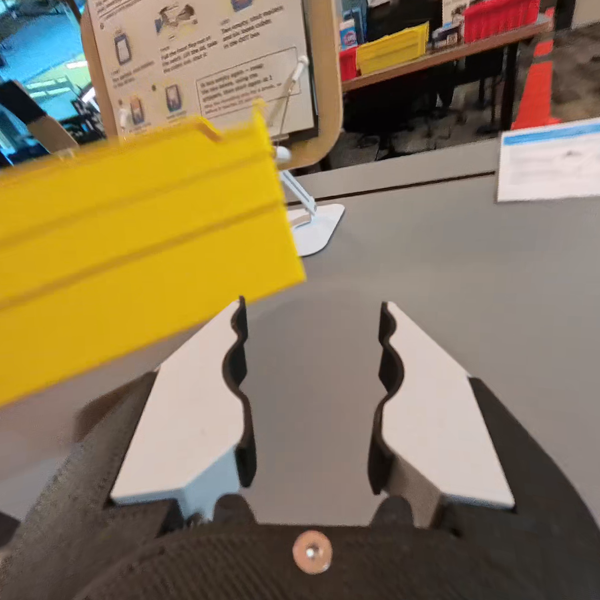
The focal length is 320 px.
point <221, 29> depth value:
15.0 inches
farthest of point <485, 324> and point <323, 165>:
point <323, 165>
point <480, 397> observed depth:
3.1 inches
